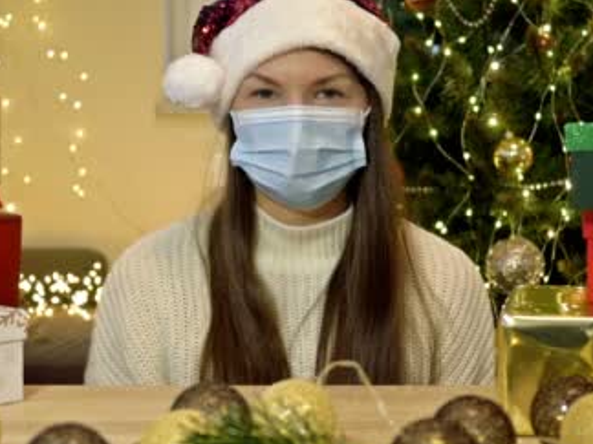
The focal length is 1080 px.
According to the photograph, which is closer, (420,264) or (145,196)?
(420,264)

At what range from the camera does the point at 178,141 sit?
3.64 meters

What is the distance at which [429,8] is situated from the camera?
279 cm

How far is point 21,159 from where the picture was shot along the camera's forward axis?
359 centimetres

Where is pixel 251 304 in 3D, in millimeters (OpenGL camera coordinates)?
(-71, -131, -1715)

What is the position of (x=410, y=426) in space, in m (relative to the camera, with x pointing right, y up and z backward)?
(0.06, -0.11, -0.59)

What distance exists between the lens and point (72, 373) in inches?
103

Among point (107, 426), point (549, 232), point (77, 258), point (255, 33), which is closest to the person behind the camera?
point (107, 426)

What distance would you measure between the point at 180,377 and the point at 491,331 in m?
0.54

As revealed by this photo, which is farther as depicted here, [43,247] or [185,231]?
[43,247]

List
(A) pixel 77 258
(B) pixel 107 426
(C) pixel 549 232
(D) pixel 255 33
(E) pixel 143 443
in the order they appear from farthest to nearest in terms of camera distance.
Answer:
1. (A) pixel 77 258
2. (C) pixel 549 232
3. (D) pixel 255 33
4. (B) pixel 107 426
5. (E) pixel 143 443

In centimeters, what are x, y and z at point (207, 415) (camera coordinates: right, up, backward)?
(-5, -11, -63)

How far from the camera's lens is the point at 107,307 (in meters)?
1.84

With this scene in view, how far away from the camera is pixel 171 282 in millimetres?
1798

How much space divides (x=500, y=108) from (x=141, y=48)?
137 cm

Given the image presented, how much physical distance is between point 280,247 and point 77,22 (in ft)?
6.55

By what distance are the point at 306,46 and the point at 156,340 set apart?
0.54m

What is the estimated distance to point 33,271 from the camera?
11.3 ft

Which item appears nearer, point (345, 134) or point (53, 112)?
point (345, 134)

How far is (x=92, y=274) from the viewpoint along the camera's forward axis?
11.4 feet

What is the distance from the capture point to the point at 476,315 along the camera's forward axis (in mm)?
1846

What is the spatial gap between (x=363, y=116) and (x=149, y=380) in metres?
0.55

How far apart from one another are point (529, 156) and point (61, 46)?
5.56 feet
